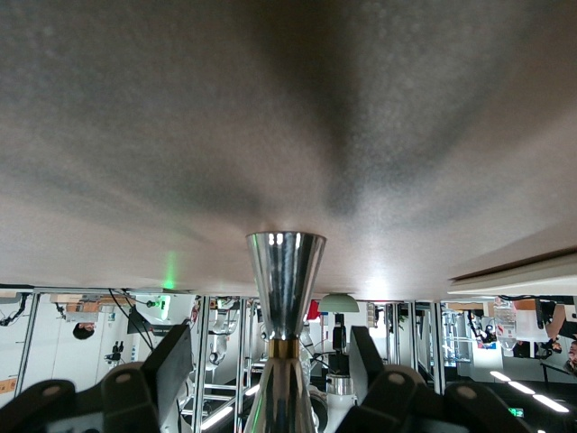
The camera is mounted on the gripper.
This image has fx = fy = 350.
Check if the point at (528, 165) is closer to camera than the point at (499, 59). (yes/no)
No.
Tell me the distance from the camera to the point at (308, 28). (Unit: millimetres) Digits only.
40
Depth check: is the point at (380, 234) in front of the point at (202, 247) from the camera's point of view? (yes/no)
Yes.
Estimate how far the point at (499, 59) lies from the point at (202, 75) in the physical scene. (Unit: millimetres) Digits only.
39
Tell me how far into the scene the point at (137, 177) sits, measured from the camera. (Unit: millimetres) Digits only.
89
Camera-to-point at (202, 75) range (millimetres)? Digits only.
49
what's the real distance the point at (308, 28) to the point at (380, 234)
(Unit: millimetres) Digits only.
125
